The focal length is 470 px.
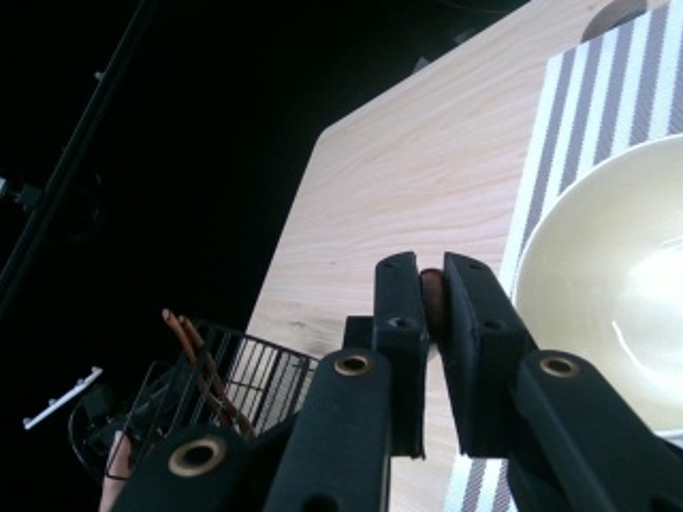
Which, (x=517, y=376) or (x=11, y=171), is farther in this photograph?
(x=11, y=171)

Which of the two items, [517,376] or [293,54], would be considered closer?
[517,376]

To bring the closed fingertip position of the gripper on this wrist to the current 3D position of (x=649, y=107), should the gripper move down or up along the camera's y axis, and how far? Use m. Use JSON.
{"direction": "up", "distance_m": 0.099}

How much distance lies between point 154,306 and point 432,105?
0.949 m

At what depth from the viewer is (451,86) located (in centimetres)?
49.4

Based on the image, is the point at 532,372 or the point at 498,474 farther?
the point at 498,474

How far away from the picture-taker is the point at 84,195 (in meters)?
1.142

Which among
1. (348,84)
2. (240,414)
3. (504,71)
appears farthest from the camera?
(348,84)

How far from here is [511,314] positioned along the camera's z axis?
0.255ft

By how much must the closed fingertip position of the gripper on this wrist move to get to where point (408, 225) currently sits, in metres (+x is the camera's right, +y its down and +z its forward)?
(0.049, -0.037, 0.348)

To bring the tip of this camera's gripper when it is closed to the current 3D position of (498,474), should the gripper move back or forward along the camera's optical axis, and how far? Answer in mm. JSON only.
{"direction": "forward", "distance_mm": 155}

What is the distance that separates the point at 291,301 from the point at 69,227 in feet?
2.489

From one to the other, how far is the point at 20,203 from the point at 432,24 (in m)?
1.296

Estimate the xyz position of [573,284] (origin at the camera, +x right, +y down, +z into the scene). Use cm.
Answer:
(11.5, 1.4, 22.1)

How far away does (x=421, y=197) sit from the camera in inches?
18.07

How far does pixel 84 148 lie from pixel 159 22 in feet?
1.236

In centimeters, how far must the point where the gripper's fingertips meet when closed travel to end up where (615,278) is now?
16.3

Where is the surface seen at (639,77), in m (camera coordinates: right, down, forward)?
(0.196, -0.118, 0.288)

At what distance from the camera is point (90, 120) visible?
112.6 cm

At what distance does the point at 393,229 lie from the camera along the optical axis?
48.2cm

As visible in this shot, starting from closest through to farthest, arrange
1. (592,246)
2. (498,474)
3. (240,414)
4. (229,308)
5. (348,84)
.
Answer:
(592,246) < (498,474) < (240,414) < (229,308) < (348,84)

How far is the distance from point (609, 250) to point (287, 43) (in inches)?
51.74

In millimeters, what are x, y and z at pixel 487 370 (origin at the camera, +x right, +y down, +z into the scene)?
(24, 19, 74)

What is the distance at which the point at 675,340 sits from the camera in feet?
0.659

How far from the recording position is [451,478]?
294 millimetres

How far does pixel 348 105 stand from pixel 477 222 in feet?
3.737

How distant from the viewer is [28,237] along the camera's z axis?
1067mm
